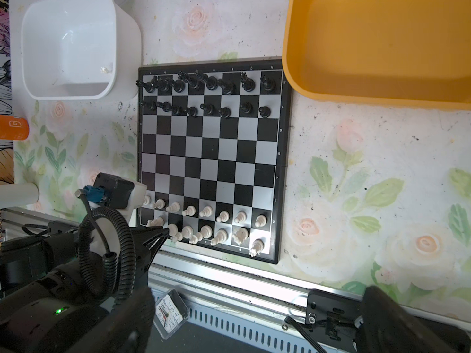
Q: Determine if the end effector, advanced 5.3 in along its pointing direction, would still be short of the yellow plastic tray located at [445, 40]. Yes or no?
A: Yes
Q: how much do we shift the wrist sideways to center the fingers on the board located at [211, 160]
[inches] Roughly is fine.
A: Roughly 3 in left for the board located at [211, 160].
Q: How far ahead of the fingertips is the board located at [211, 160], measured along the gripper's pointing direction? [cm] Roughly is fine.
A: The board located at [211, 160] is 27 cm ahead.
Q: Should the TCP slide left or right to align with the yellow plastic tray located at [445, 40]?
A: Right, as far as I can tell.
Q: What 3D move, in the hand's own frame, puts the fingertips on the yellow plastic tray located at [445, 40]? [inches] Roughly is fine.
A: In the end effector's frame, the offset from the fingertips to the yellow plastic tray located at [445, 40] is 9 in right, 4 in up and 9 in forward.
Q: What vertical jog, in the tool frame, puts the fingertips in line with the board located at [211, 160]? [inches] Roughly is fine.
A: The up/down move of the end effector in its own frame that lines it up with the board located at [211, 160] is 2 in down.
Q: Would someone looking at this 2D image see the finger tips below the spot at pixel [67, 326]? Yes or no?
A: No.
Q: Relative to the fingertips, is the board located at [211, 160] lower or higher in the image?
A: The board located at [211, 160] is higher in the image.
